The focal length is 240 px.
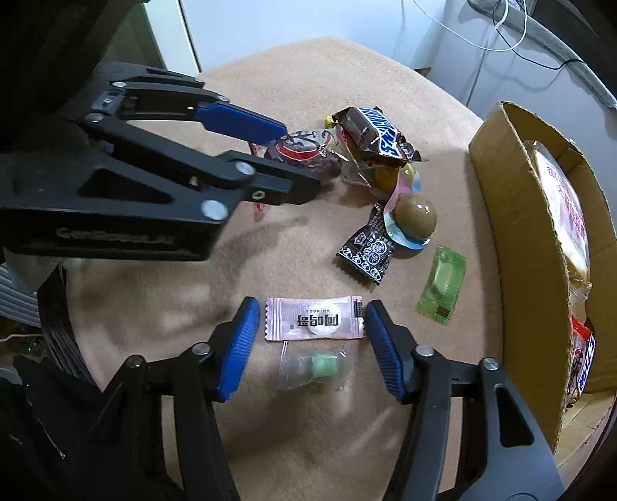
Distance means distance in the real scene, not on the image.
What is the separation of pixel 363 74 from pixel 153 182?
25.6cm

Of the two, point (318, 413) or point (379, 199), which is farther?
point (379, 199)

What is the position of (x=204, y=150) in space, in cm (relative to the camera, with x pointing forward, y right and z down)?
(16.3, -8.2, -7.3)

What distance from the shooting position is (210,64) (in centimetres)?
22.5

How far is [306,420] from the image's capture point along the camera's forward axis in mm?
98

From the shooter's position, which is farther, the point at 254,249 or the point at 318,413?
the point at 254,249

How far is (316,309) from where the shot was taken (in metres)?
0.12

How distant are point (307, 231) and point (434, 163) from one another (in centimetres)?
11.6

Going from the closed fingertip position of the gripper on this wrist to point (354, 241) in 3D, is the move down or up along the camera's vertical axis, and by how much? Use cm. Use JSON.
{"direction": "up", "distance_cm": 3.8}

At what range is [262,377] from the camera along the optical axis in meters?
0.11

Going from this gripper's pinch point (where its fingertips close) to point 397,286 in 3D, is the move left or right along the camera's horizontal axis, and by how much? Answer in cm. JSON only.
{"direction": "right", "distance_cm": 4.8}

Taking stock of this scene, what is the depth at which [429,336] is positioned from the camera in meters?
0.12

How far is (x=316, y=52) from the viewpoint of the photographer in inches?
9.20

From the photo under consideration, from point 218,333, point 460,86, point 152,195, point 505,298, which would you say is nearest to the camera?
point 152,195

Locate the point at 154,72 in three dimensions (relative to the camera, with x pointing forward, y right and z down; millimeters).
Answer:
(88, -90, -99)

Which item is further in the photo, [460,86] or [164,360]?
[460,86]

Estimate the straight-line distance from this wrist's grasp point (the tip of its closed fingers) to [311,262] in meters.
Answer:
0.03

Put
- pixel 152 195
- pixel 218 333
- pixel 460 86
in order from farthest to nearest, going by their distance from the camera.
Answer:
pixel 460 86
pixel 218 333
pixel 152 195

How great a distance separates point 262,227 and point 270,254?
0.02m

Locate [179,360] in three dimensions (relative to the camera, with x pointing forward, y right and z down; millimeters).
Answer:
(66, -45, 40)

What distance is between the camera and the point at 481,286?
0.12 m

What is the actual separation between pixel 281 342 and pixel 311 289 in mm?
33

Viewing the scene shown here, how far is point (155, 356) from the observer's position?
107mm

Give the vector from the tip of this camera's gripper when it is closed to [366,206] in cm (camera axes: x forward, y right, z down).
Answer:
(1.6, 3.4, -6.0)

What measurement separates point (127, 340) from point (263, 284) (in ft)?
0.33

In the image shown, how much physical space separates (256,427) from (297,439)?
2.3 cm

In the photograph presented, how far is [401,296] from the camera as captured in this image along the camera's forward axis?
4.87 inches
